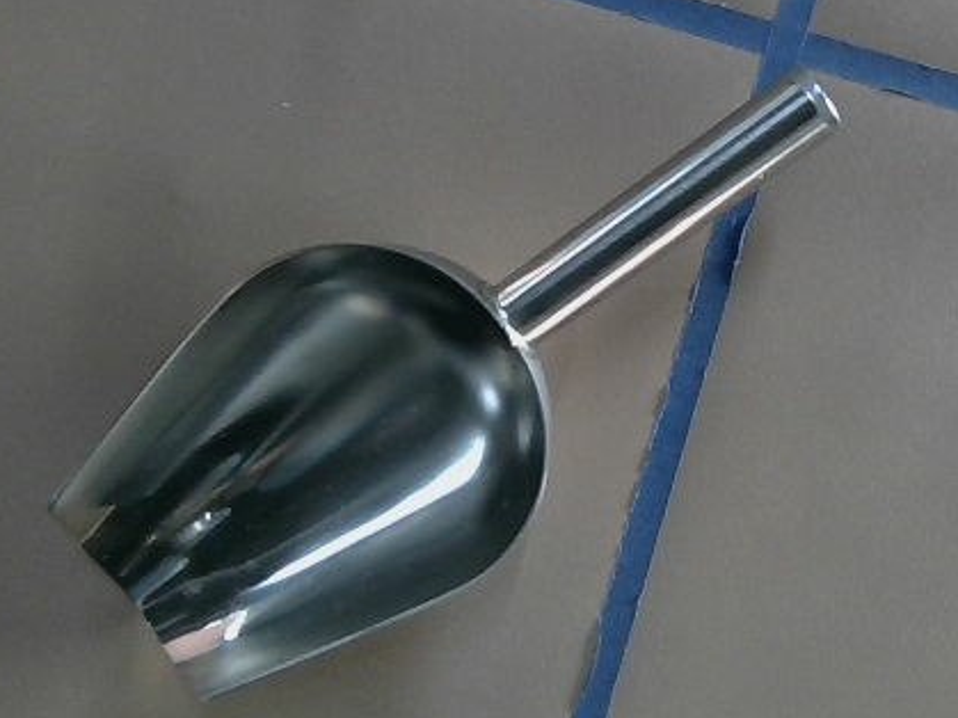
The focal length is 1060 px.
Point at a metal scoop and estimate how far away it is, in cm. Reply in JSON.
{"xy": [330, 458], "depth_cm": 28.1}
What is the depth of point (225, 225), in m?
0.305
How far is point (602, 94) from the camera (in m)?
0.304
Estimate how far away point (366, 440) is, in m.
0.280
